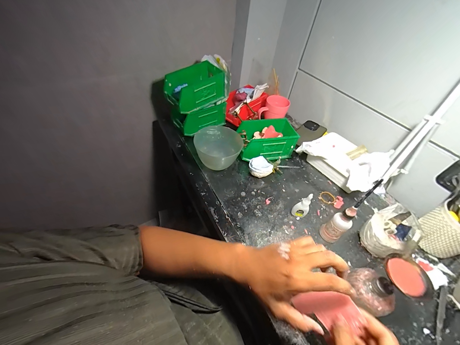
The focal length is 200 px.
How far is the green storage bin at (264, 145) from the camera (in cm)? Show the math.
Endpoints: (236, 132), (296, 132)
Physical size ≈ 18.8 cm
Size in pixels = 296 - 236 = 60 px
Depth = focal length · physical size / size in pixels = 200 · 18.8 / 60 = 62.7 cm
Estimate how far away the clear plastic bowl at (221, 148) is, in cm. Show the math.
Endpoints: (193, 144), (243, 144)
Physical size ≈ 14.2 cm
Size in pixels = 243 - 193 = 50 px
Depth = focal length · physical size / size in pixels = 200 · 14.2 / 50 = 56.8 cm
